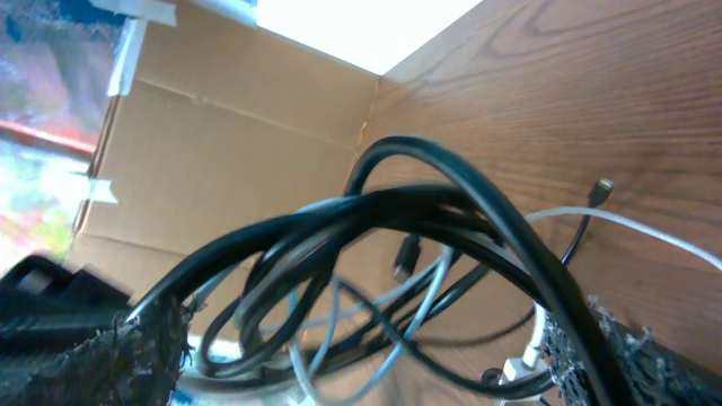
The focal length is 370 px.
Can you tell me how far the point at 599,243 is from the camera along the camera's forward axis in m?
0.280

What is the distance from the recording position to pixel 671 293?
0.226m

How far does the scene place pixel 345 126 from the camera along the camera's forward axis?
1008 millimetres

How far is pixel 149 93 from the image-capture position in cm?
87.0

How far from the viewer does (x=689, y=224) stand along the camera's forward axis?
228 millimetres

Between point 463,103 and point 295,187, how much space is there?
1.822 feet

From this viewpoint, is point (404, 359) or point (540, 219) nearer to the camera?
point (540, 219)

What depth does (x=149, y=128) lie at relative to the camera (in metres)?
0.875

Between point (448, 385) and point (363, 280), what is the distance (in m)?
0.332

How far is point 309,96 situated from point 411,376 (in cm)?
74.0

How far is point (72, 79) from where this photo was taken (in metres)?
0.824

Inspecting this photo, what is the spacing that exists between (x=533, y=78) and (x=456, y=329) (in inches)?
11.68

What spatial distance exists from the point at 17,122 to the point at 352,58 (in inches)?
30.84

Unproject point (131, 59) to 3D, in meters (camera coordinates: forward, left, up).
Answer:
(0.854, 0.533, 0.335)

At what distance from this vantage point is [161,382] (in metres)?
0.085

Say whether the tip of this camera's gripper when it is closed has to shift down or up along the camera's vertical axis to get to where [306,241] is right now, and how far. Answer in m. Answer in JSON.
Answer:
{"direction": "up", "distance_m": 0.023}

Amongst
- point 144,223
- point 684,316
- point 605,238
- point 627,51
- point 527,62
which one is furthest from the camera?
point 144,223

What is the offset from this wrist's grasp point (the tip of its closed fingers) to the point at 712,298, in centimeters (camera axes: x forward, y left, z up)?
(11.3, -20.3, -2.1)

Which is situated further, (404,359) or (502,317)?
(404,359)

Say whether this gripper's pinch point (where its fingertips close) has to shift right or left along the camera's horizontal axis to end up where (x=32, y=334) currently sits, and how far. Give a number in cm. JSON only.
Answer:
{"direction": "left", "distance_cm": 10.3}

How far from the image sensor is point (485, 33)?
53.9 cm

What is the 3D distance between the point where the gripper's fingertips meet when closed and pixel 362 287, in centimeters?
63.0

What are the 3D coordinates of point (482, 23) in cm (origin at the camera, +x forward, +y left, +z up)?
(56.0, -19.2, 27.4)

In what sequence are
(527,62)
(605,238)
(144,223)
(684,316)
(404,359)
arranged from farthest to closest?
(144,223) > (404,359) > (527,62) > (605,238) > (684,316)

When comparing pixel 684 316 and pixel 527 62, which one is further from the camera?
pixel 527 62

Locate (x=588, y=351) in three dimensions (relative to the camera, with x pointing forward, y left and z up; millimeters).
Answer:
(76, -48, -31)

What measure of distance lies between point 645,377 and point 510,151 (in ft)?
1.238
